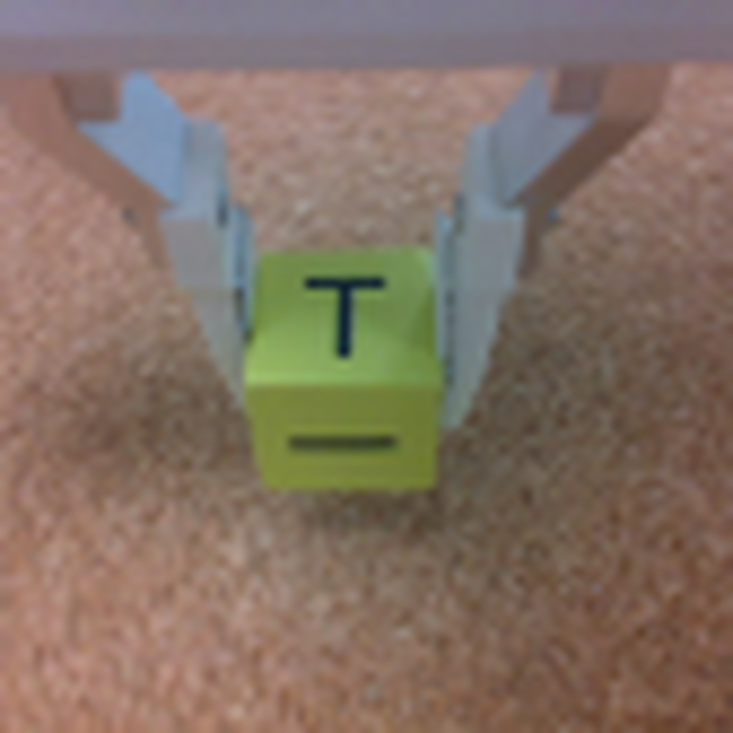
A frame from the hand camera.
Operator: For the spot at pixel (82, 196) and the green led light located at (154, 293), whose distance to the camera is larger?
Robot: I don't see the green led light anywhere in the frame.
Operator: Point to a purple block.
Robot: I can't answer that: there isn't a purple block in the photo.
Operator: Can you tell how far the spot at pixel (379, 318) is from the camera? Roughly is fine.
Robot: Approx. 8 inches
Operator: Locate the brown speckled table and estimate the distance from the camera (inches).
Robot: (135, 571), 8 inches
